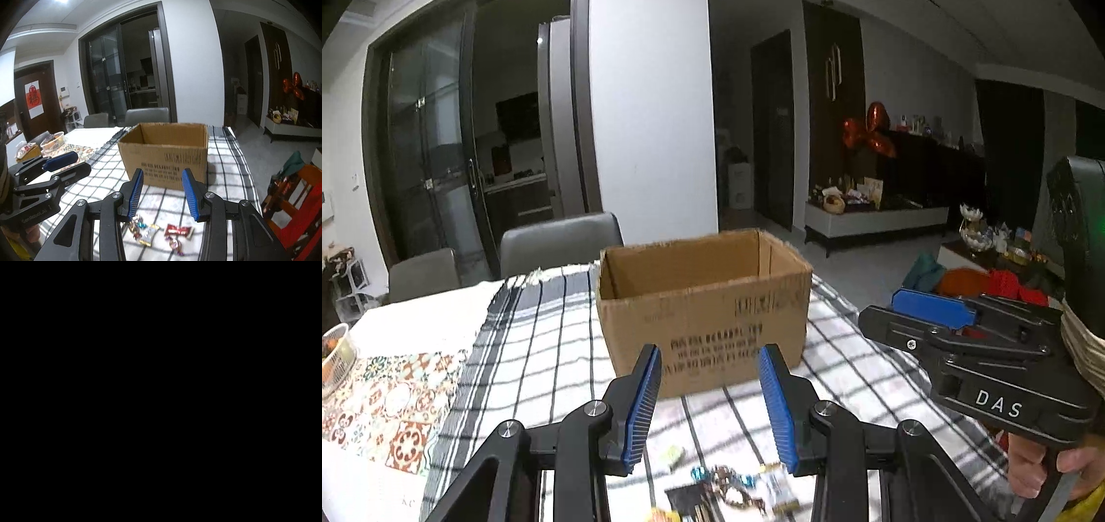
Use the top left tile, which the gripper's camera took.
nearest to cam (the red packet at [177, 230]|pixel [263, 170]):
The red packet at [177, 230].
pixel [105, 138] / the red packet at [177, 230] distance:
0.70 metres.
pixel [247, 99] depth value:
2.69 metres.
